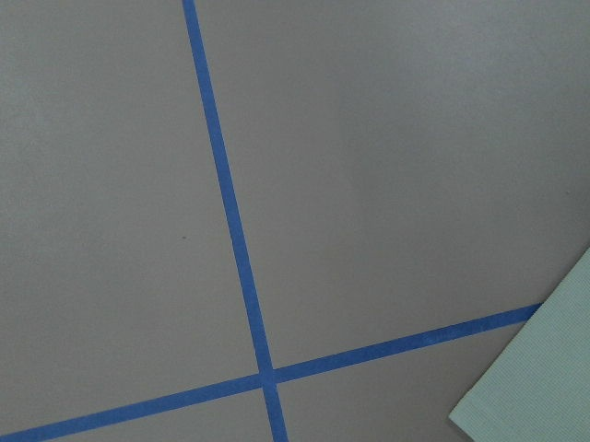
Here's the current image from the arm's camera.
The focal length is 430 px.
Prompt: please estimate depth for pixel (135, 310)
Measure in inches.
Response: around 12.2 inches

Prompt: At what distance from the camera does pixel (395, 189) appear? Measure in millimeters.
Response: around 330 millimeters

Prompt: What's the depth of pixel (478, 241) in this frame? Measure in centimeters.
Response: around 32.2 centimeters

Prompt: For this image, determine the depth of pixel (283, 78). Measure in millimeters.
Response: around 347 millimeters

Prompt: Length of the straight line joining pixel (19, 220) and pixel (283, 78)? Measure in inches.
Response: around 9.1 inches

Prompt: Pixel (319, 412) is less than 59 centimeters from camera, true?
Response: yes

